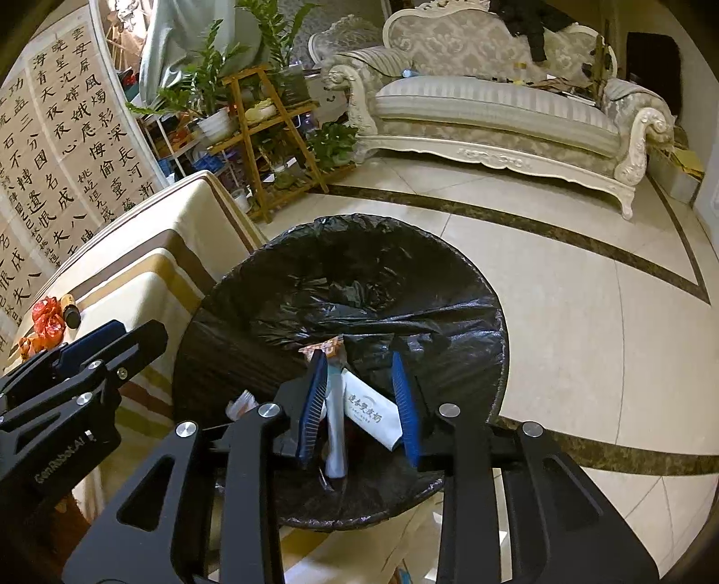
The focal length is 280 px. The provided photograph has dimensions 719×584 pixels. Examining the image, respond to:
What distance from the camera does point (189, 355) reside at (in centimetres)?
21.0

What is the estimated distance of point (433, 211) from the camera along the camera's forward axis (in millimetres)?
1169

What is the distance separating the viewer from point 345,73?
1.154 m

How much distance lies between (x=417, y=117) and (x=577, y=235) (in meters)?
0.952

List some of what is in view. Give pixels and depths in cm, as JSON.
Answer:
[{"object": "flat white packet", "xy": [373, 416], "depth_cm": 21.1}, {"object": "bin", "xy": [279, 288], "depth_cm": 30.7}]

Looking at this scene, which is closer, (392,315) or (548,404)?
(392,315)

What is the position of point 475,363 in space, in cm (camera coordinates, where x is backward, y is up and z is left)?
(-17.0, -4.9, -7.7)

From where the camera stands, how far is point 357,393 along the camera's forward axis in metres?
0.233

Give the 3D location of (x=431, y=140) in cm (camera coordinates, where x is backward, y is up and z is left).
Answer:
(-127.0, 78.5, -37.0)

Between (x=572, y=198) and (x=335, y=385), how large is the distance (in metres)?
1.490

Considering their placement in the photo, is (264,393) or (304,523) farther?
(264,393)

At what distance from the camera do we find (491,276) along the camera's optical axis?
89.4 cm

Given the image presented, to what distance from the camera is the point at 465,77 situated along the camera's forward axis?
3.556 feet

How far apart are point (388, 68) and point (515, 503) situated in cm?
179.7

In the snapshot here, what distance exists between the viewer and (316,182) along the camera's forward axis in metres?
1.390

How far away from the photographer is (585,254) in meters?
0.849

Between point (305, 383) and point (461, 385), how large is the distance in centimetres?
11.6

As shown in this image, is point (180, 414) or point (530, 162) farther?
point (530, 162)
